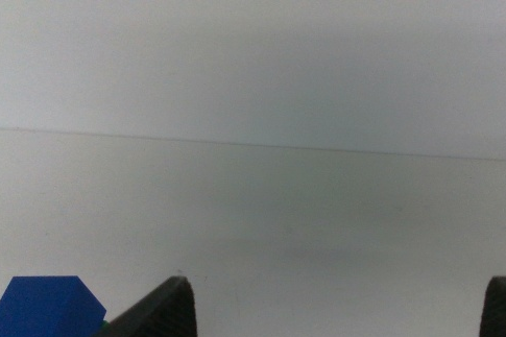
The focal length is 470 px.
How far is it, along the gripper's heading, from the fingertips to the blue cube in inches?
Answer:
6.9 in
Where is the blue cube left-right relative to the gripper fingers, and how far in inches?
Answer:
7.4 in left
